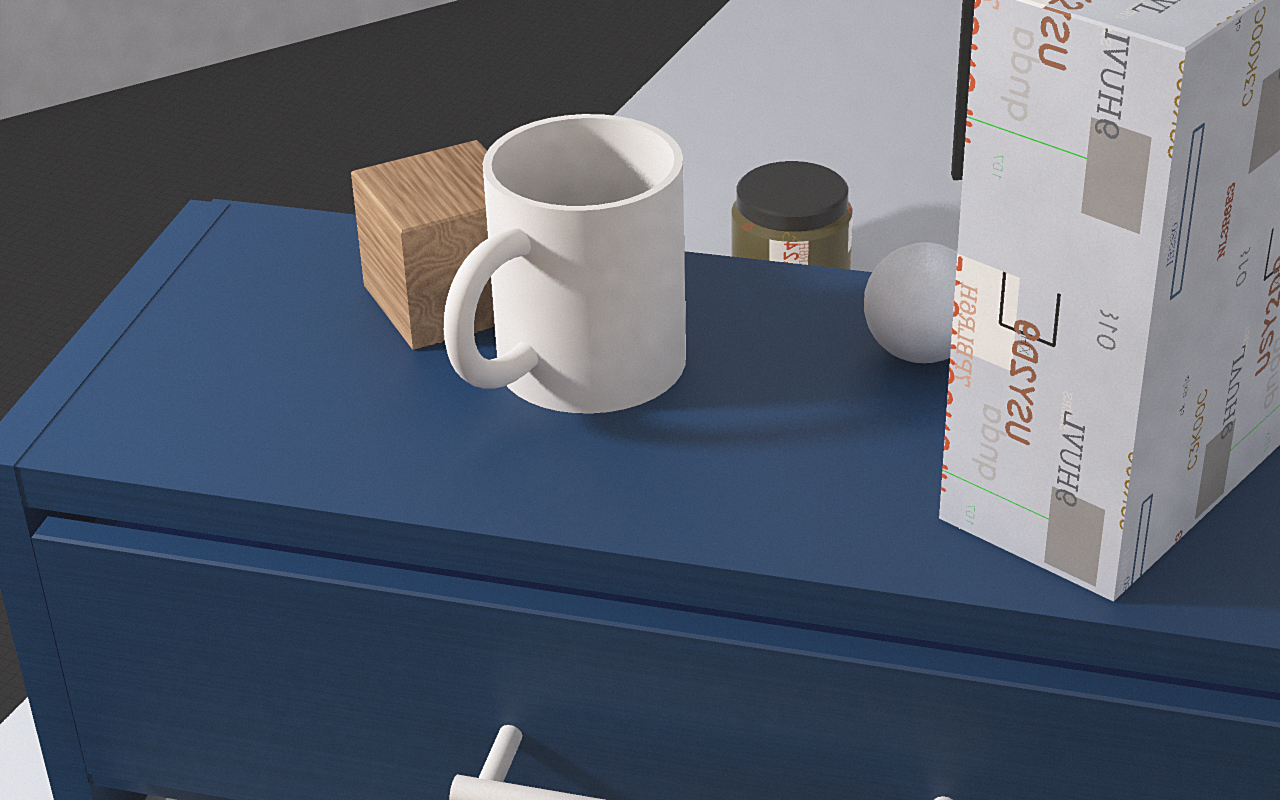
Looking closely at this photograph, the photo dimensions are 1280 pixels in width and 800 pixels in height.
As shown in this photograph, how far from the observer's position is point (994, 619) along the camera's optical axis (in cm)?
66.4

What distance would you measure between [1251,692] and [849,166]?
3.257 feet

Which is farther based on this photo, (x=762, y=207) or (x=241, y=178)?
(x=241, y=178)

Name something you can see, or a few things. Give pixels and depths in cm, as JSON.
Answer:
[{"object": "ball", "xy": [913, 302], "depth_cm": 74.4}, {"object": "block", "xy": [422, 236], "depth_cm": 76.2}]

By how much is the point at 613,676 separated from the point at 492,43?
2.982m

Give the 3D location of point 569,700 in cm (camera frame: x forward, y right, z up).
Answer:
(71.3, -2.3, -10.0)

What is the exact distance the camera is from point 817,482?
715 millimetres

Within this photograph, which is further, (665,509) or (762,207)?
(762,207)

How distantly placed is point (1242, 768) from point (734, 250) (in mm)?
935

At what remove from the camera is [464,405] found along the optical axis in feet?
2.484

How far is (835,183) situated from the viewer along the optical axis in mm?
1543

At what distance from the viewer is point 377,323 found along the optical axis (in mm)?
803

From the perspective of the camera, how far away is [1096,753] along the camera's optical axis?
0.668m

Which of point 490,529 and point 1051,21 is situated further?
point 490,529

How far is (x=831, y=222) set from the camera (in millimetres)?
1522

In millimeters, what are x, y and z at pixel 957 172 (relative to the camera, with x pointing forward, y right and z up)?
(1530, 226, 162)

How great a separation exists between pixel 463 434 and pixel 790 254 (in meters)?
0.805

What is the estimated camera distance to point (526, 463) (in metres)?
0.728
